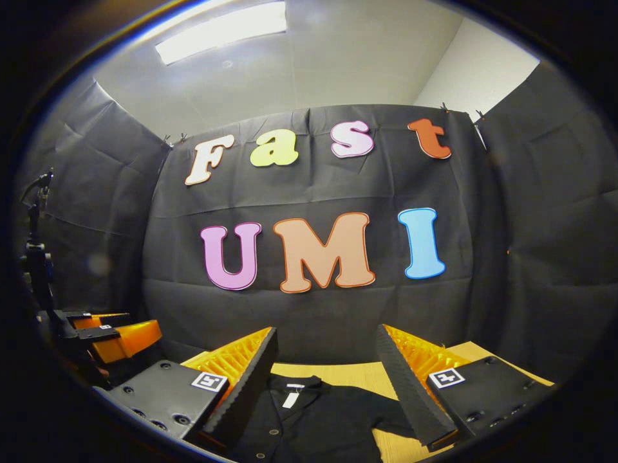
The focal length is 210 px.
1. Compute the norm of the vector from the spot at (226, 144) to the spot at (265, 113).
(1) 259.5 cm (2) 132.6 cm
(2) 132.6 cm
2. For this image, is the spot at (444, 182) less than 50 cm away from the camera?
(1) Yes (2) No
(2) No
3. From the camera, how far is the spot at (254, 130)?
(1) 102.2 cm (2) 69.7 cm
(1) 102.2 cm
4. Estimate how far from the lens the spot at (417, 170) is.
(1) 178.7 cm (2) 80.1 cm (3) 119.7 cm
(2) 80.1 cm
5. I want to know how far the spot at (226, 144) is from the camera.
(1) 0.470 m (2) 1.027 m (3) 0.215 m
(2) 1.027 m
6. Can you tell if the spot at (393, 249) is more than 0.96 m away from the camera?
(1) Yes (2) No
(2) No
